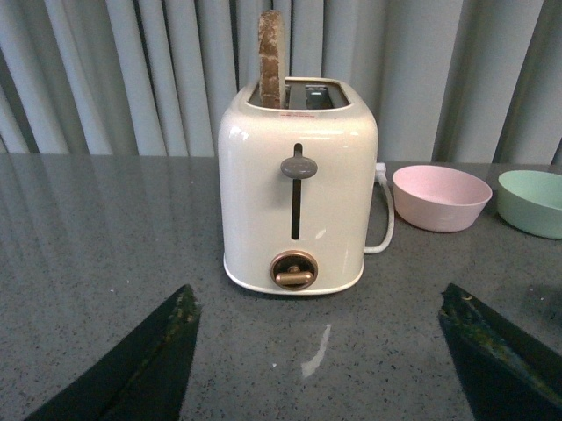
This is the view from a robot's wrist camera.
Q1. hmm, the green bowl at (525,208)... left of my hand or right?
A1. right

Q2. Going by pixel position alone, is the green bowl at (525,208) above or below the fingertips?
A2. Above

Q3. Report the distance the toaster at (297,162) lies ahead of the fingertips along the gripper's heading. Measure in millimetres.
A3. 137

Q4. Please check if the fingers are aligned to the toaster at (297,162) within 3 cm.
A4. Yes

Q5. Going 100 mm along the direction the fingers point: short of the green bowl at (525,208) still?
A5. Yes

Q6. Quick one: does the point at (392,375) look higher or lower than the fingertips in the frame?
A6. Lower

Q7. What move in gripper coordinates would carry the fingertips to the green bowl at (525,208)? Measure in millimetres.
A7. right: 281, down: 129, forward: 283

